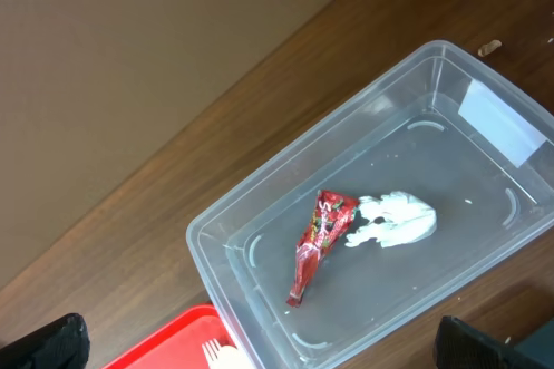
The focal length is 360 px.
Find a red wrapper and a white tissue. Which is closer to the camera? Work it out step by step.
Red wrapper: pixel (334, 212), depth ≈ 40.4 cm
White tissue: pixel (406, 212), depth ≈ 36.7 cm
Compare the depths: 36.7 < 40.4
Answer: white tissue
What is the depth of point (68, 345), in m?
0.086
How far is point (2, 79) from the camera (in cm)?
35.5
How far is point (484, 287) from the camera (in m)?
0.355
